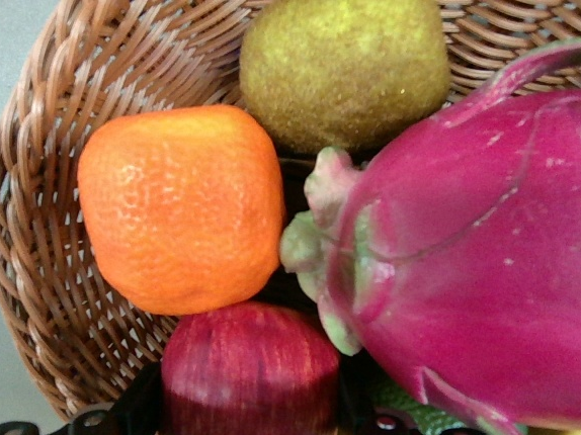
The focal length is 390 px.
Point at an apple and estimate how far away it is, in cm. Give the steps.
Pixel: (249, 389)
Edges: (163, 391), (337, 396)
Span in pixels = √((337 − 163)² + (396 − 391)²) = 174 px
Physical span ≈ 5.9 cm
Distance from the camera = focal length × physical span ÷ span in pixels = 390 × 5.9 ÷ 174 = 13.2 cm
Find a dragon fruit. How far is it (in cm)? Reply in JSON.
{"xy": [475, 263], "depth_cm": 8.8}
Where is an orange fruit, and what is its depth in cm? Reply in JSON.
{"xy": [182, 206], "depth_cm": 11.1}
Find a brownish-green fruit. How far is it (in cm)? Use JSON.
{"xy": [345, 65], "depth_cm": 11.2}
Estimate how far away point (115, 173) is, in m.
0.11
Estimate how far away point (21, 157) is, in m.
0.12
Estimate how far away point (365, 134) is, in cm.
13.0
